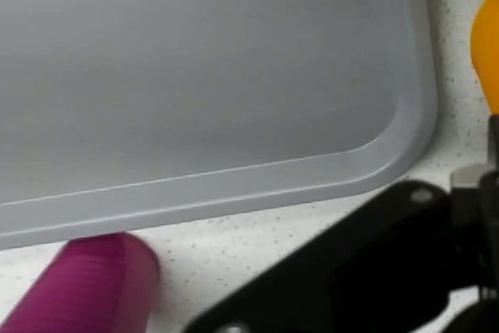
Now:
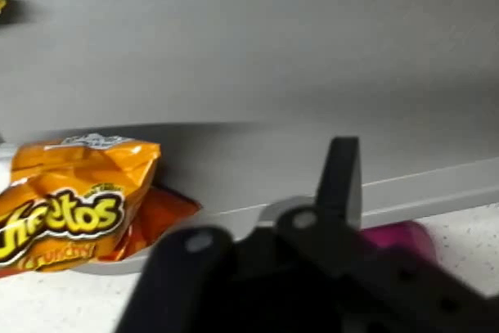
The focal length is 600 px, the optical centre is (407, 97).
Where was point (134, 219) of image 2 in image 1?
out of view
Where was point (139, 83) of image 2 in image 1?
out of view
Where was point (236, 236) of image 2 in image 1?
out of view
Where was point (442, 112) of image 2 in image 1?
[143, 120]
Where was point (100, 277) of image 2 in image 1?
out of view
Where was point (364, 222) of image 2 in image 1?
[71, 232]
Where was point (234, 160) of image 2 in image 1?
out of view
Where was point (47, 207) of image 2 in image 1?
out of view
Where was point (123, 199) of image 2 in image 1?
out of view
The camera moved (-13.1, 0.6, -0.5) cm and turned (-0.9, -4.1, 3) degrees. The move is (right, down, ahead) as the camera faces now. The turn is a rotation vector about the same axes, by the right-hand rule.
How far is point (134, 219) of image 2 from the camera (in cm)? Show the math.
Match in image 1: out of view, so can't triangulate
Estimated depth ≈ 29.8 cm
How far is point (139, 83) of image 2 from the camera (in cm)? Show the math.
Match in image 1: out of view, so can't triangulate
Estimated depth ≈ 30.6 cm
